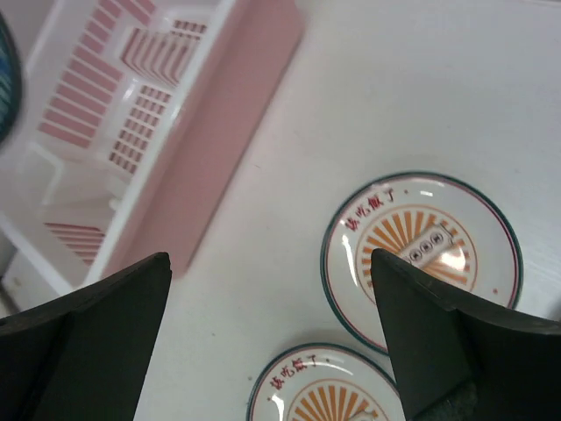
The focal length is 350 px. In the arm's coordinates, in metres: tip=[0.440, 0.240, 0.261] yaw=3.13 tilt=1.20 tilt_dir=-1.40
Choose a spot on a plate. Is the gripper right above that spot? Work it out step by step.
Plate: at (429, 218)
Spot straight below the gripper: (371, 289)
Error right in the image ≈ 0.063 m
Error up in the image ≈ 0.066 m
Image right, in the arm's axes = (cos(yaw), sin(yaw)) = (cos(3.13), sin(3.13)) = (-1.000, 0.012)
Image up, in the arm's axes = (-sin(yaw), cos(yaw)) = (-0.012, -1.000)
Move = error right × image right + error up × image up = 0.063 × (-1.000, 0.012) + 0.066 × (-0.012, -1.000) = (-0.064, -0.065) m
Goal = tip + move = (0.440, 0.240) + (-0.064, -0.065) = (0.376, 0.175) m
Length of the move = √((-0.064)² + (-0.065)²) = 0.091 m
Lined up (within 0.02 m)? 0.091 ≥ 0.02, so no
